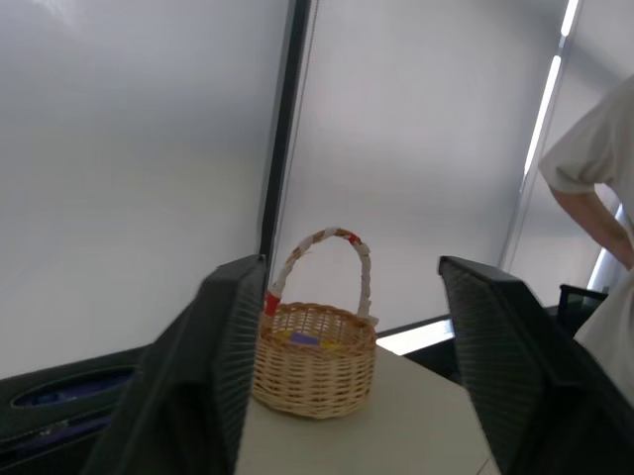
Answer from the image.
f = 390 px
Give me the depth of point 205,303. (in centimetres) Reply in plain English.

About 7.2 centimetres from the camera.

please estimate depth for point 272,147
(in centimetres) Reply in plain English.

Roughly 86.2 centimetres from the viewpoint.

Give the 3D distance separating point 241,277 and point 205,303. (in centimetres) Reply in plain English.

1.0 centimetres

How far does point 17,387 lie from the point of view of this shot (centimetres)? Reply in plain English.

About 40.8 centimetres.

Which of point 234,225 and point 447,290 is at the front, depth-wise? Reply in plain English.

Point 447,290 is closer to the camera.

Find the depth of point 241,277. (in centimetres) Reply in plain English.

Point 241,277 sits about 8.0 centimetres away.

